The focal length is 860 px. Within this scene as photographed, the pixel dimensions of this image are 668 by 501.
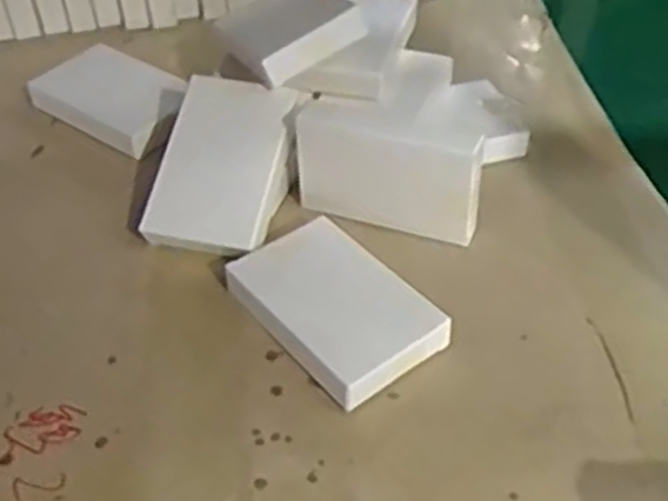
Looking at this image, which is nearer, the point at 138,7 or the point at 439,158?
the point at 439,158

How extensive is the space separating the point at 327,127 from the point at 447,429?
19.0 centimetres

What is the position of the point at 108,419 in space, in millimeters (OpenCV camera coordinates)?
(-114, 86, 441)

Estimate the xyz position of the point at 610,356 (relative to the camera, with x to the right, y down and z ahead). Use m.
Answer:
(0.149, 0.057, 0.463)

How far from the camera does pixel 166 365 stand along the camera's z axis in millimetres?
470

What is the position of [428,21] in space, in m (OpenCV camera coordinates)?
(0.081, -0.194, 0.726)

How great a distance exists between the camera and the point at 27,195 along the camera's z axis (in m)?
0.585

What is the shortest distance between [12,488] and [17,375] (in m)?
0.068

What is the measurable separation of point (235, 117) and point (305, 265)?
0.107 metres

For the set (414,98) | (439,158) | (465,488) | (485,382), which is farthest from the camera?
(414,98)

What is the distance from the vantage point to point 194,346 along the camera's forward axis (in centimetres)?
47.9

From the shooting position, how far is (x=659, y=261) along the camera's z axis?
508 mm

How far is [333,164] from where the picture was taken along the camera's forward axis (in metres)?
0.519

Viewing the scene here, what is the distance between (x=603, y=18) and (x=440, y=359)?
21.37 inches

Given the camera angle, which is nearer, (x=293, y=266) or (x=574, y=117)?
(x=293, y=266)

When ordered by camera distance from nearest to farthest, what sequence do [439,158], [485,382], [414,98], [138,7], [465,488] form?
[465,488] < [485,382] < [439,158] < [414,98] < [138,7]

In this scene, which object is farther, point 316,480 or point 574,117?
point 574,117

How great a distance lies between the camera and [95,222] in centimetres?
55.7

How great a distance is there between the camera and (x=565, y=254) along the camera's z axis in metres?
0.522

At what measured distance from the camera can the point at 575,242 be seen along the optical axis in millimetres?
528

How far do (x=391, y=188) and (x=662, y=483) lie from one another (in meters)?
0.219

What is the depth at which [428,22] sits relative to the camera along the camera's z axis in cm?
72.4

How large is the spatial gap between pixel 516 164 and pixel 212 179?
0.686 feet
